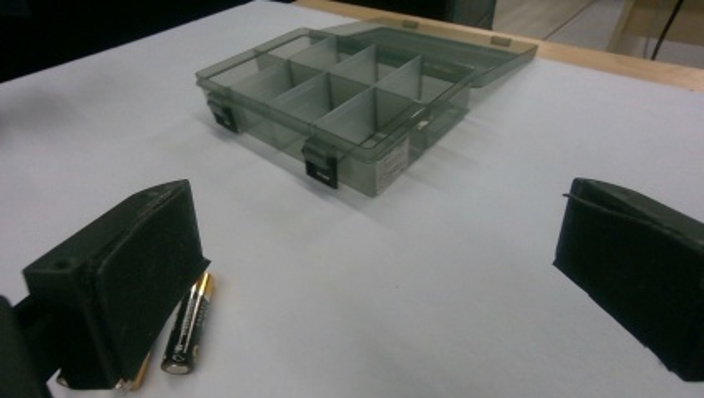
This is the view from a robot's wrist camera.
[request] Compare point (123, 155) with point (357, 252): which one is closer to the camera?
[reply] Point (357, 252).
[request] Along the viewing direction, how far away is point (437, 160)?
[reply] About 10.3 in.
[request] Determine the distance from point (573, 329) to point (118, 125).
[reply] About 15.2 in.
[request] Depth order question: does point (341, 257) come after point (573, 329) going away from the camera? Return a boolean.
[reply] True
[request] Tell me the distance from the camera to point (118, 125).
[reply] About 13.3 in.
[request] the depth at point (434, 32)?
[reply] About 17.1 in.
